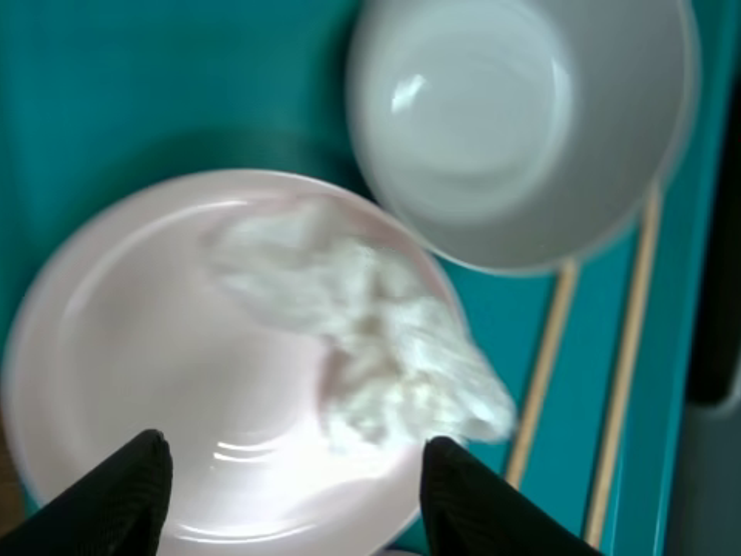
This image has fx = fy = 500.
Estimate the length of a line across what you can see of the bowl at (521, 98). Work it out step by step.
Actual size ≈ 11.8 cm
Edges: (352, 135), (686, 135)
Size in pixels = 686 - 352 = 334 px
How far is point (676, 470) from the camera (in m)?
0.260
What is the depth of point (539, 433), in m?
0.252
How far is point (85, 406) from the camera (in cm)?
20.3
